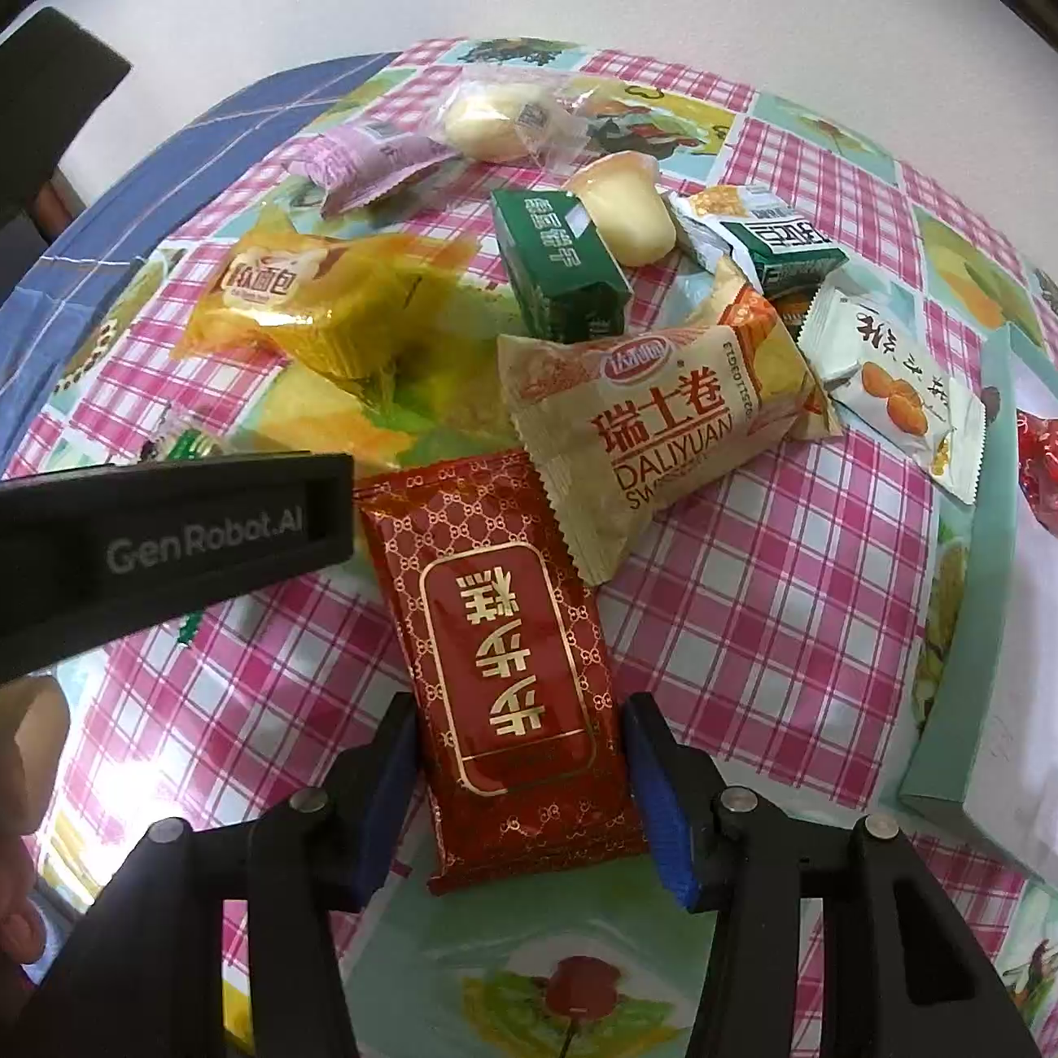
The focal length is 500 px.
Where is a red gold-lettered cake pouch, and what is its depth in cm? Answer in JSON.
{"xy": [496, 615], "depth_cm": 11.8}
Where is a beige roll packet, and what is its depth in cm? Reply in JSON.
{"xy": [627, 424], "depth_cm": 10.9}
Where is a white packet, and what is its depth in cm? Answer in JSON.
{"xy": [863, 354], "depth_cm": 13.2}
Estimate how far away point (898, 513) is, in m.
0.137
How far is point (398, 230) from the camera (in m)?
0.182
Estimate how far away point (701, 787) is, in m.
0.079
